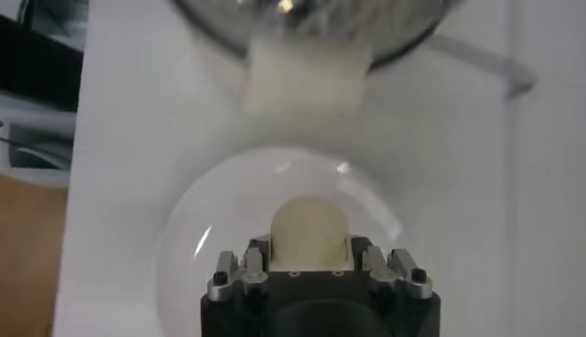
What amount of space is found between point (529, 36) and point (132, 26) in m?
0.557

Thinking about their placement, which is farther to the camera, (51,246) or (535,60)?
(51,246)

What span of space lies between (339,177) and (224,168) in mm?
144

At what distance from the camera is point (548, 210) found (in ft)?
1.394

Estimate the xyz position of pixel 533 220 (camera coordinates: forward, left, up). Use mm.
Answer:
(424, -338, -66)

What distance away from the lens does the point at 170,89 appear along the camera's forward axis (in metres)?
0.382

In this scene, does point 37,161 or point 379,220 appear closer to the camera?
point 379,220

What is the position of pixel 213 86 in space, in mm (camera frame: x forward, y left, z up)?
(388, 105, 113)

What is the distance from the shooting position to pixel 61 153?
86.6cm

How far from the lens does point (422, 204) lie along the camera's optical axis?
411 millimetres

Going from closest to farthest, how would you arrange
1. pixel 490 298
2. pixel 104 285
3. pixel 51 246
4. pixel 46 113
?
pixel 104 285
pixel 490 298
pixel 46 113
pixel 51 246

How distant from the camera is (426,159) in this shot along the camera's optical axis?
416 mm

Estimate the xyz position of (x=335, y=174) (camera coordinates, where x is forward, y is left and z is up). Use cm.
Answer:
(38.8, -5.1, -0.1)

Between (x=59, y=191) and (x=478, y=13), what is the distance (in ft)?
4.190

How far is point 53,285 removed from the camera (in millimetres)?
1018

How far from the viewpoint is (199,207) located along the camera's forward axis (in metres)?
0.361

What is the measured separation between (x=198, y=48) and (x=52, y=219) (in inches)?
39.80

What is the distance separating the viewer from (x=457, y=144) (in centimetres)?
42.3

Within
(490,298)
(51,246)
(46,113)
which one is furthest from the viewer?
(51,246)

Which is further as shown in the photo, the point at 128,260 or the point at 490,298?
the point at 490,298

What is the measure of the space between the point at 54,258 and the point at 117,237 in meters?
0.925

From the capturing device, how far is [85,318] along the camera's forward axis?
0.354m

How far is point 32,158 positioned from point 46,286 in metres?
0.477
